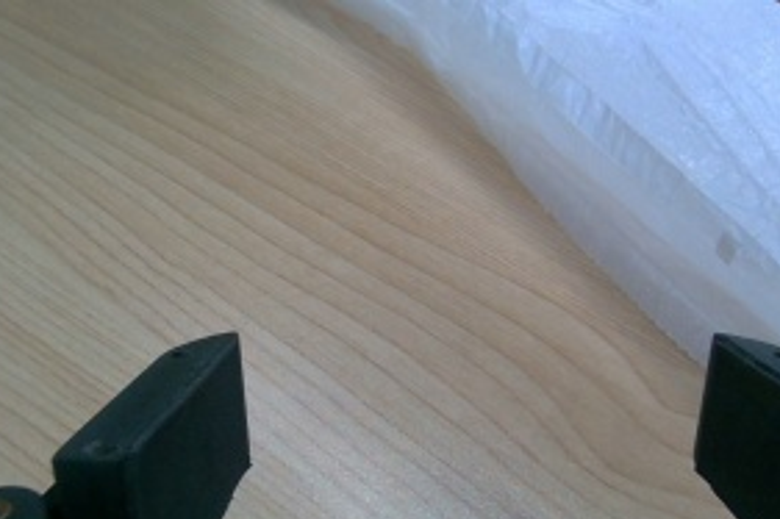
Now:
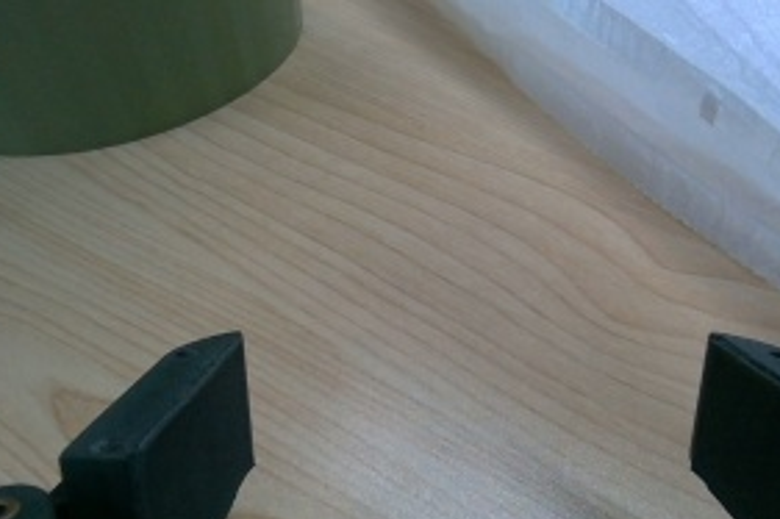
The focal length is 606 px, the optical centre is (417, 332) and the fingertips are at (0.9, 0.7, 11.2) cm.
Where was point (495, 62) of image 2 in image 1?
[498, 151]
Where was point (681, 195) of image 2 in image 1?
[686, 323]
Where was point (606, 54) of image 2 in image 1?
[618, 169]
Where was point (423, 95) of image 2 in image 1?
[420, 183]
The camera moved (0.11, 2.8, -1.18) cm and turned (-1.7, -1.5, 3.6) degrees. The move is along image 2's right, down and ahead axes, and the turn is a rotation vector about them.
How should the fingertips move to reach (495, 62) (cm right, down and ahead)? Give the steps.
In image 1: (498, 151)
Lens distortion: small
With the camera's turn undone = (498, 151) rotated by (1.7, 1.5, -3.6) degrees = (503, 125)
Disparity in y = 125 - 62 = 63 px
Pixels from centre = 125 - 332 = -207 px
Depth = (focal length · move down - pixels from centre · move ahead) / disparity = (606 · 2.8 - (-207) · (-1.18)) / 63 = (1696.8 - 244.26) / 63 = 1452.54 / 63 = 23.1 cm
Right of the camera = (x - centre x) · depth / focal length = (495 - 417) · 23.1 / 606 = 3.0 cm
Down from the camera = (y - centre y) · depth / focal length = (62 - 332) · 23.1 / 606 = -10.3 cm
From the fingertips = (right, down, depth) - fingertips = (3.0, -10.3, 23.1) - (0.9, 0.7, 11.2) = (2.1, -11.0, 11.9) cm
Would the fingertips close on that exact spot? no
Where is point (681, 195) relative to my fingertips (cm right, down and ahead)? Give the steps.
In image 1: (686, 323)
Lens distortion: small
With the camera's turn undone = (686, 323) rotated by (1.7, 1.5, -3.6) degrees = (704, 287)
Disparity in y = 287 - 195 = 92 px
Pixels from centre = 287 - 332 = -45 px
Depth = (focal length · move down - pixels from centre · move ahead) / disparity = (606 · 2.8 - (-45) · (-1.18)) / 92 = (1696.8 - 53.1) / 92 = 1643.7 / 92 = 17.9 cm
Right of the camera = (x - centre x) · depth / focal length = (681 - 417) · 17.9 / 606 = 7.8 cm
Down from the camera = (y - centre y) · depth / focal length = (195 - 332) · 17.9 / 606 = -4.0 cm
From the fingertips = (right, down, depth) - fingertips = (7.8, -4.0, 17.9) - (0.9, 0.7, 11.2) = (6.9, -4.7, 6.7) cm
Would the fingertips close on that exact spot? no
